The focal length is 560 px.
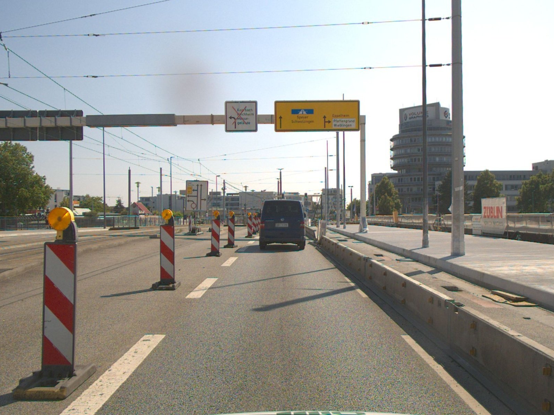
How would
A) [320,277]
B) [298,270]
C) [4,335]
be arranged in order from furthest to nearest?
1. [298,270]
2. [320,277]
3. [4,335]

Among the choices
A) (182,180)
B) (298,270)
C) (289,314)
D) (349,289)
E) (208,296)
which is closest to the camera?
(289,314)

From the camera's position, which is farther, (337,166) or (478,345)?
(337,166)

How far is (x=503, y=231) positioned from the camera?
2679 centimetres

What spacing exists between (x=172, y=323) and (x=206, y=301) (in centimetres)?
184

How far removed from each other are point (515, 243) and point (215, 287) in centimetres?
1407

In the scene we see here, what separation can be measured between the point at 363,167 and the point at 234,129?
9.12 meters

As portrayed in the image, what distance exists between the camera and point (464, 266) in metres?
14.0

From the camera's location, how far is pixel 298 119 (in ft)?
125

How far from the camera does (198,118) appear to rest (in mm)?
38334

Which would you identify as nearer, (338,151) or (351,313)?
(351,313)

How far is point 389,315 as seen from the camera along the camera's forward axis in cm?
820

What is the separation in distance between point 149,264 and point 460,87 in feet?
34.7

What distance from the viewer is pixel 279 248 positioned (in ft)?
76.1

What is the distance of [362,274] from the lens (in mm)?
12641

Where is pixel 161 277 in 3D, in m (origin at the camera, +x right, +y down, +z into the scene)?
(-2.63, 1.52, 12.84)

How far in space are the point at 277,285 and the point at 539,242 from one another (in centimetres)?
1378

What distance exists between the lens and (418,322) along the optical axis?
7467 millimetres

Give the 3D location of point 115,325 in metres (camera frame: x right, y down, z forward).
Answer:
(-2.14, 1.49, 7.47)

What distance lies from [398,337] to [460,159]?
1130 centimetres

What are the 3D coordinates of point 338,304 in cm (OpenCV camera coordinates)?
(102, 152, 920)

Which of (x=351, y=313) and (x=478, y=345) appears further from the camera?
(x=351, y=313)

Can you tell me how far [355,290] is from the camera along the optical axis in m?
10.8
